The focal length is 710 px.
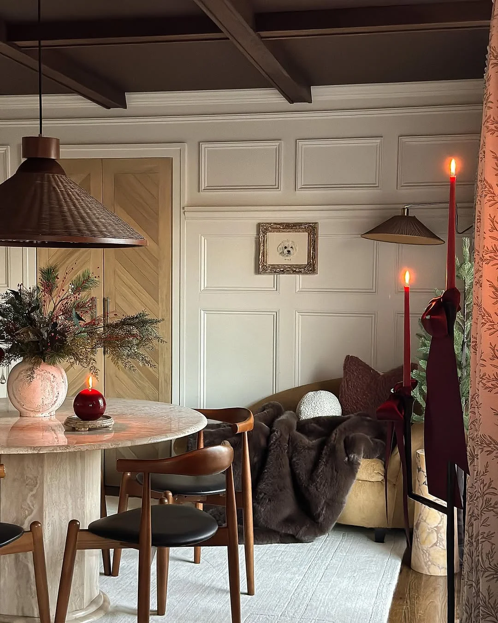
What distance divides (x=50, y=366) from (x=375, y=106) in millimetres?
2986

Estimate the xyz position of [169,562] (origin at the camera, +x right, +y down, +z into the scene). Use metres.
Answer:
(-0.40, 1.25, 3.55)

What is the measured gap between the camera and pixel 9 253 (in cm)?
534

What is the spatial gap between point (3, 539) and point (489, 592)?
163 cm

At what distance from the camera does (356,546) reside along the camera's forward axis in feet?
12.7

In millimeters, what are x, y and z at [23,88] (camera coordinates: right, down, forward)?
(-1571, -1555, 4977)

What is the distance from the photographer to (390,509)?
12.8 ft

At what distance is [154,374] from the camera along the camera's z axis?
518cm

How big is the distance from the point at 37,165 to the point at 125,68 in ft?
6.81

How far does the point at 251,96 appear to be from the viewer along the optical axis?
16.2ft

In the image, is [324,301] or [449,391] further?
[324,301]

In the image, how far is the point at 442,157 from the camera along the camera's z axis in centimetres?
470

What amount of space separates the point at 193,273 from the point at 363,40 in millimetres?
2021

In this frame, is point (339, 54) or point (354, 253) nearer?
point (339, 54)

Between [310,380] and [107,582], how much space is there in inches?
84.7

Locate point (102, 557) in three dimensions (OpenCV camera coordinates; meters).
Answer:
(-0.71, 1.19, 3.45)

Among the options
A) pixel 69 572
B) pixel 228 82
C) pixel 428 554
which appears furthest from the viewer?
pixel 228 82

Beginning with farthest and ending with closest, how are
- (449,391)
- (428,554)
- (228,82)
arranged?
1. (228,82)
2. (428,554)
3. (449,391)

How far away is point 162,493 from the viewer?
305 cm

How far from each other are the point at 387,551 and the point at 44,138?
2694mm

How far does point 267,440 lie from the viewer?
4.12 metres

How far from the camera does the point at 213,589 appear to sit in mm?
3221
